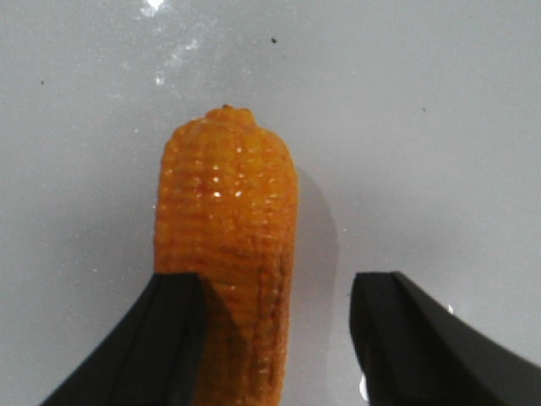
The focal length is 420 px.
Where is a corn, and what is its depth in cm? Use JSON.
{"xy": [226, 209], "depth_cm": 12.1}
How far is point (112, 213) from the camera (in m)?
0.171
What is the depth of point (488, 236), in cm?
15.8
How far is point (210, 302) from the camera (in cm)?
11.8
